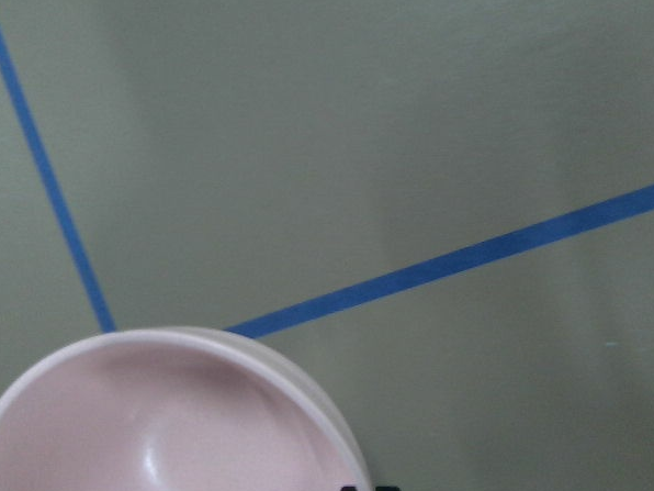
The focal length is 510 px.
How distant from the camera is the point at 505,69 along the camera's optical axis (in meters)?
0.224

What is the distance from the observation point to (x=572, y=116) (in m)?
0.219

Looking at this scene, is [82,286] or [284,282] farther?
[82,286]

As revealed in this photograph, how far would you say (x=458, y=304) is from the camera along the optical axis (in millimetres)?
240

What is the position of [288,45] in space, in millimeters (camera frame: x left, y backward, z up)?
(19, -249, 99)

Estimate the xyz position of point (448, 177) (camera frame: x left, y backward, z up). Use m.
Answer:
(-0.056, -0.235, 0.032)

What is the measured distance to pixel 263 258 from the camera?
262 mm

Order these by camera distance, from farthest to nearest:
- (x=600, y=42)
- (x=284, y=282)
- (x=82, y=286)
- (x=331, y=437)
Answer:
(x=82, y=286)
(x=284, y=282)
(x=600, y=42)
(x=331, y=437)

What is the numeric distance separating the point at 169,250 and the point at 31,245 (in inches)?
3.67

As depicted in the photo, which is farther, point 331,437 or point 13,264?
point 13,264

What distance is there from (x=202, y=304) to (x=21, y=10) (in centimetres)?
20.0

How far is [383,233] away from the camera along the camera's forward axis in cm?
24.6

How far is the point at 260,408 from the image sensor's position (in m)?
0.196

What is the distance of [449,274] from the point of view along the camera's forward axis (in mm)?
239

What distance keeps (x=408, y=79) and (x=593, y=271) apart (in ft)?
0.393

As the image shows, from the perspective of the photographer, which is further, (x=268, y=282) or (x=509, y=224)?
(x=268, y=282)

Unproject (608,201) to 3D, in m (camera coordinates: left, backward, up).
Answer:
(-0.121, -0.218, 0.019)

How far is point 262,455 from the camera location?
0.648ft

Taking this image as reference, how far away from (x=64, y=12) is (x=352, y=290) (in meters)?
0.223

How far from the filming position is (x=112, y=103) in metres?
0.276

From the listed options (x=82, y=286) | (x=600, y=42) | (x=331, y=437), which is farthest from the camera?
(x=82, y=286)

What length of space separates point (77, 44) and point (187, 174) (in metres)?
0.098

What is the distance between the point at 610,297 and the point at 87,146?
0.278 m
